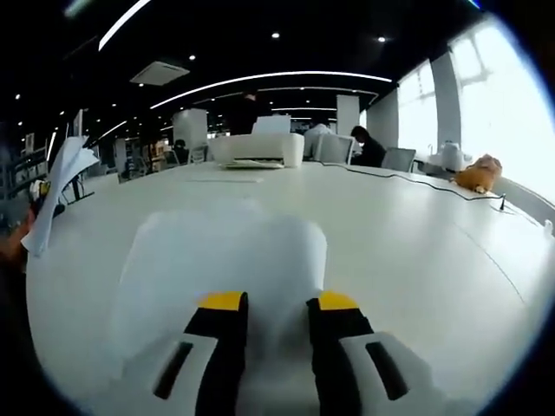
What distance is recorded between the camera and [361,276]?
0.137m

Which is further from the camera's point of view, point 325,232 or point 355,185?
point 355,185

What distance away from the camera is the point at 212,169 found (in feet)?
2.662

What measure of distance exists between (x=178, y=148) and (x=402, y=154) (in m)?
3.837

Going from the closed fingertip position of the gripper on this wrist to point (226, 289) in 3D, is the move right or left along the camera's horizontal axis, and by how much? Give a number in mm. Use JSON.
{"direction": "left", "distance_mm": 49}

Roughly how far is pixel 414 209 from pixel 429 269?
214mm

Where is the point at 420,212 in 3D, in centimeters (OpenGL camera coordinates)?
(27.3, -0.4, -27.4)

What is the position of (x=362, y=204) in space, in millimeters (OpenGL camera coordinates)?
(159, 13, -322)

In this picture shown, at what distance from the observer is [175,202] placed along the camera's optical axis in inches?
13.50

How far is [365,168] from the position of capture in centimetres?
87.3

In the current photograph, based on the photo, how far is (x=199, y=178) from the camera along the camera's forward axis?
60.4 cm

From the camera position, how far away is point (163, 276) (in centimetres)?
12.9

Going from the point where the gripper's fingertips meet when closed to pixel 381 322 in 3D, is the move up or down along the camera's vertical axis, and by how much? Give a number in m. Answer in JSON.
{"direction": "down", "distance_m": 0.019}

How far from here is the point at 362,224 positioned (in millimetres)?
235

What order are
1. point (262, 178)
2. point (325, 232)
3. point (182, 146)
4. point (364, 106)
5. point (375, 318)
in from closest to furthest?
point (375, 318) → point (325, 232) → point (262, 178) → point (182, 146) → point (364, 106)

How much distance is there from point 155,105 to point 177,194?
5945 millimetres

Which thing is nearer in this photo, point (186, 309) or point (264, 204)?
point (186, 309)

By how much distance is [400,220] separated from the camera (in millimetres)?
243

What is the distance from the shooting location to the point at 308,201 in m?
0.332

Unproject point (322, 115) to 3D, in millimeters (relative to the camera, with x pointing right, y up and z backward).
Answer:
(1465, 3163, -5376)

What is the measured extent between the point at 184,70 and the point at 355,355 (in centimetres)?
392.3

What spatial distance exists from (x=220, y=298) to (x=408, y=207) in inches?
14.40

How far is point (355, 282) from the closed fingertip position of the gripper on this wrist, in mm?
52

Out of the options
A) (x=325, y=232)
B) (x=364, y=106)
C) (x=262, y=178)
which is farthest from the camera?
(x=364, y=106)

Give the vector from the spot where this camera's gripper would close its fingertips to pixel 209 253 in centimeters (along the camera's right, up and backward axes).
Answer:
(-7.6, 1.5, -3.2)

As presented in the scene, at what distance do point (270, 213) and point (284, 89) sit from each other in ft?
18.492

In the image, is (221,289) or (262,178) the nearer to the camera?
(221,289)
